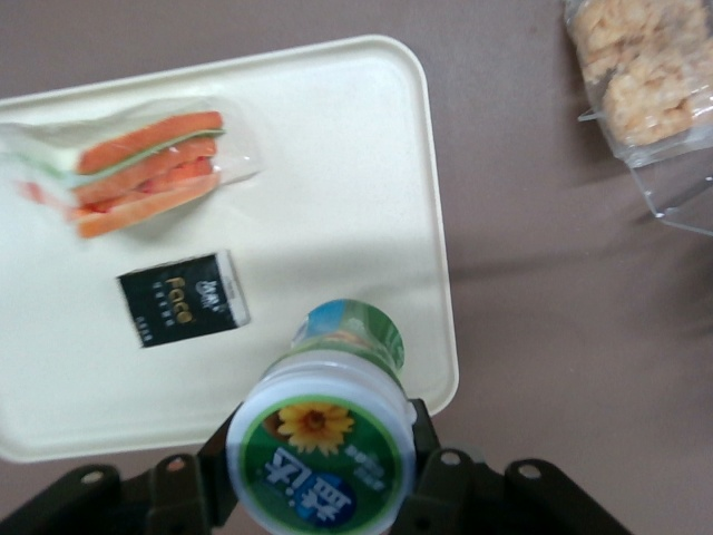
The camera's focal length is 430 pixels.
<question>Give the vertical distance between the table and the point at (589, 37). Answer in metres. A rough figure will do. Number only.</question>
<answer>0.03</answer>
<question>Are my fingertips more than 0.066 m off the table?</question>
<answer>yes</answer>
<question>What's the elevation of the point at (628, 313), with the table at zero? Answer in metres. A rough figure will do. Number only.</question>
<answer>0.00</answer>
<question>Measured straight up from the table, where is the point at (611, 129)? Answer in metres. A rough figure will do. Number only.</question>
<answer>0.04</answer>
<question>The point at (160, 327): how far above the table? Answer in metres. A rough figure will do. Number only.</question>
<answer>0.03</answer>
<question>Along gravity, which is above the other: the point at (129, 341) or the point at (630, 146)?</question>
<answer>point at (630, 146)</answer>
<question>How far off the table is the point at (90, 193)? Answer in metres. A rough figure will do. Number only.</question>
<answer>0.10</answer>
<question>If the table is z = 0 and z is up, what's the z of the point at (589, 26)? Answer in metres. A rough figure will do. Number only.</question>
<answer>0.03</answer>
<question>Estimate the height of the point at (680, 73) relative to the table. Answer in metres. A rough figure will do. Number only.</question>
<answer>0.05</answer>
